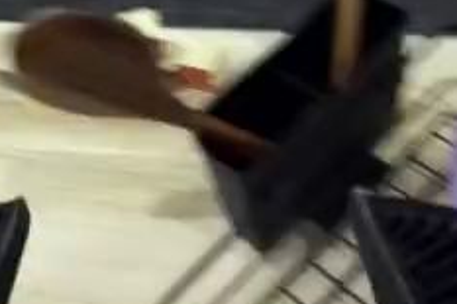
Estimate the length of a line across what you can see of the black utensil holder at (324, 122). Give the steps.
True size: about 14.9 cm
Edge pixels: (223, 210), (401, 46)
Size in the image = sqrt((401 - 223)^2 + (210 - 46)^2) = 242 px
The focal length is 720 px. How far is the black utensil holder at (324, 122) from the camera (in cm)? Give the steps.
Depth = focal length * true size / size in the image = 720 * 14.9 / 242 = 44.3 cm
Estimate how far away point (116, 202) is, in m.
0.548
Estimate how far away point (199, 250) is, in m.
0.518
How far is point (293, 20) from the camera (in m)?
1.851
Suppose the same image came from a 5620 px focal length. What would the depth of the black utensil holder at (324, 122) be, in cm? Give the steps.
Depth = focal length * true size / size in the image = 5620 * 14.9 / 242 = 346.0 cm
